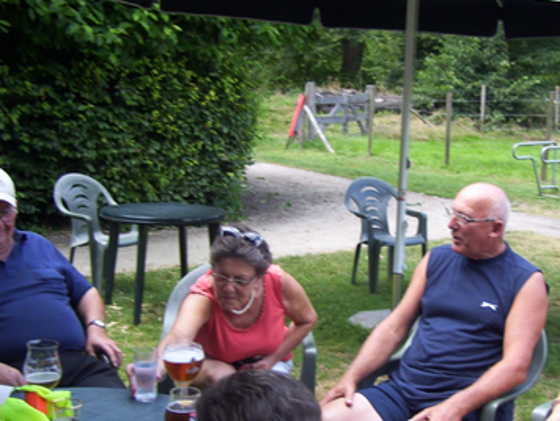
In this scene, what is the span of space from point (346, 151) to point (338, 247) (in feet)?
32.1

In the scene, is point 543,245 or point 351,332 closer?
point 351,332

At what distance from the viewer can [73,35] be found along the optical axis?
7.52 m

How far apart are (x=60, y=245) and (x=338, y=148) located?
36.4 ft

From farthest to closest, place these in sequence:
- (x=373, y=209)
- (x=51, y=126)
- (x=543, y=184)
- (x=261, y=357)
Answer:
(x=543, y=184), (x=51, y=126), (x=373, y=209), (x=261, y=357)

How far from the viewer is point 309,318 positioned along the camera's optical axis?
3.26m

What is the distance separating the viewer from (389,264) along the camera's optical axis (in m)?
6.98

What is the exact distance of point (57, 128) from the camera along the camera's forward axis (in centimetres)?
800

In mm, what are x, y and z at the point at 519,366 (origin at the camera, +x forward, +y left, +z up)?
(2762, -836, -546)

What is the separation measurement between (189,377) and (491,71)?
24.1m

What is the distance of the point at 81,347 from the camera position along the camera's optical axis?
3.27 metres

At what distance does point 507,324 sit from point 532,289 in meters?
0.16

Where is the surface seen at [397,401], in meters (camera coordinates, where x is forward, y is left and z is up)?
(2.91, -0.43, -0.70)

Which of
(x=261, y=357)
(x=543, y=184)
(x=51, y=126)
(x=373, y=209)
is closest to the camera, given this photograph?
(x=261, y=357)

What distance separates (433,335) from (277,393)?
5.25 ft

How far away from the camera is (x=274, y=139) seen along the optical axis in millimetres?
20083

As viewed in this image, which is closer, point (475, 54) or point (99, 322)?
point (99, 322)

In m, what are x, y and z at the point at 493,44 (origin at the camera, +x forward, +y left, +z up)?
(24.69, -6.53, 5.09)

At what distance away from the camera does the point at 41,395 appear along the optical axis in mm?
2295

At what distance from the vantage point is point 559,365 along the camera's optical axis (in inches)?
191

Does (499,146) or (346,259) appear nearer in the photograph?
(346,259)

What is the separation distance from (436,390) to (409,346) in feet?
0.85

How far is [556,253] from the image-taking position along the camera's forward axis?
26.2ft
